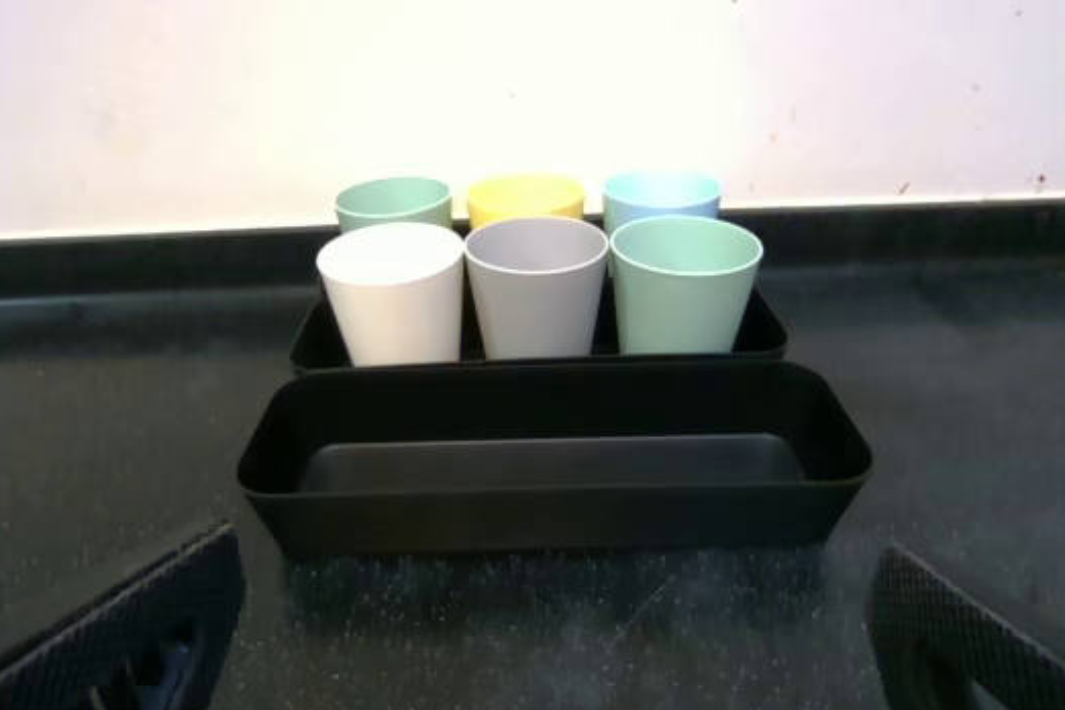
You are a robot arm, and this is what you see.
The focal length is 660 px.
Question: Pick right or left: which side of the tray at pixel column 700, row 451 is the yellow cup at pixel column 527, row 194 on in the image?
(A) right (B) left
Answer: B

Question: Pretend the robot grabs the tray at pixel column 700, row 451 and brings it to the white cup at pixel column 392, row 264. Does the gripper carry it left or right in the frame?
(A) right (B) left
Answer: B

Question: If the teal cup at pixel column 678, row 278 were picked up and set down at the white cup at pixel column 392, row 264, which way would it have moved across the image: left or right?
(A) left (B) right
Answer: A

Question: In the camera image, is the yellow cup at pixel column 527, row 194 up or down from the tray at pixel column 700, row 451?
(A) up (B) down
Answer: A

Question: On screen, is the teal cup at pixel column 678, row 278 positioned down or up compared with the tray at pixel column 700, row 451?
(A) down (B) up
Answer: B

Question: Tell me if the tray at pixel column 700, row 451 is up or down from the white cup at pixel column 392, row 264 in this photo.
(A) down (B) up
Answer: A

